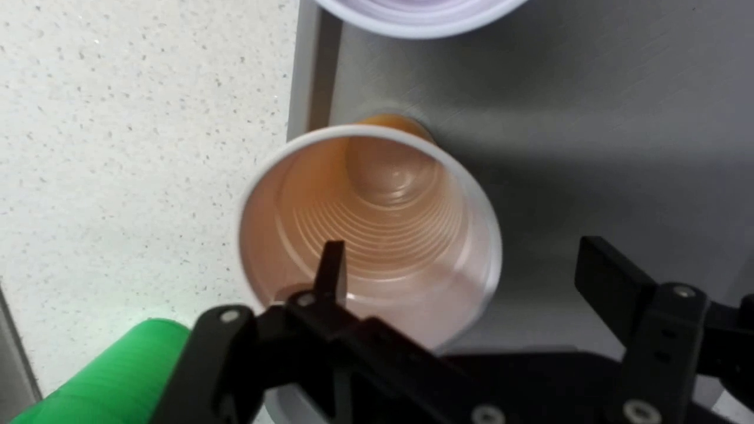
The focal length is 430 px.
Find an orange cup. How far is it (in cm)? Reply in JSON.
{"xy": [394, 235], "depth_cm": 22.8}
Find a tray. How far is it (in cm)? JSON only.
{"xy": [618, 117], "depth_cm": 23.6}
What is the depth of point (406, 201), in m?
0.254
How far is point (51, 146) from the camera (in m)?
0.272
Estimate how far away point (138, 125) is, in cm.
26.2
